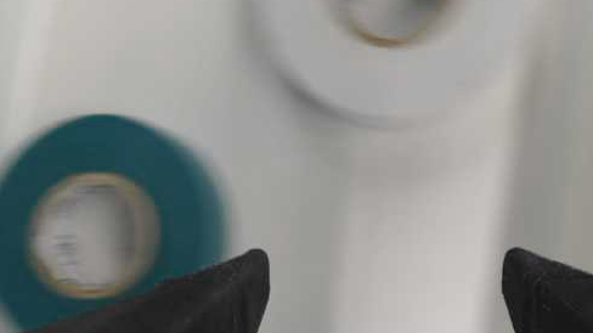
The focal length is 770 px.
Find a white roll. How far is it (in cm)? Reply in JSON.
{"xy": [401, 68], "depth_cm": 21.5}
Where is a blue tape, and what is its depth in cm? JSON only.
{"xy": [96, 144], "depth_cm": 23.3}
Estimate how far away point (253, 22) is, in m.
0.237
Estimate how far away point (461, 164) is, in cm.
22.7
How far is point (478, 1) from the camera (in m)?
0.215
